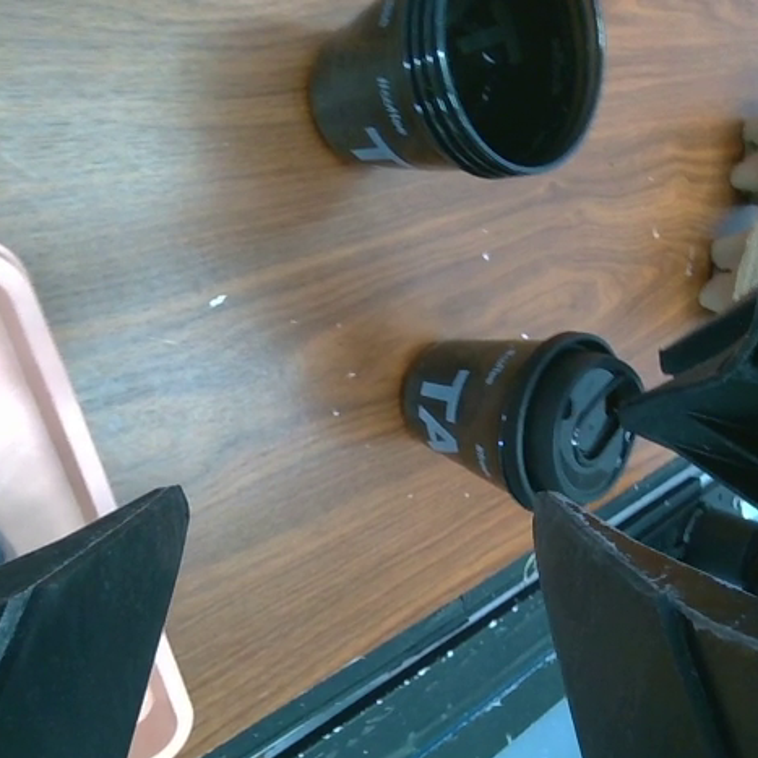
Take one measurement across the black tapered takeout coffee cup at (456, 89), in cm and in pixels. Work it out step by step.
Real size: about 12.7 cm
Edge pixels: (310, 89), (599, 89)
Apparent size = 599 - 310 = 289 px
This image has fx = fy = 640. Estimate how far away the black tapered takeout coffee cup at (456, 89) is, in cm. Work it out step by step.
Depth = focal length * real size / apparent size = 640 * 12.7 / 289 = 28.1 cm
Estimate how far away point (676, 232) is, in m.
0.514
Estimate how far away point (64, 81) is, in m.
0.237
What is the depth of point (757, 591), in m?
0.512
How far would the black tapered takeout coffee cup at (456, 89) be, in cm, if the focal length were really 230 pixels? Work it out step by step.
Depth = focal length * real size / apparent size = 230 * 12.7 / 289 = 10.1 cm
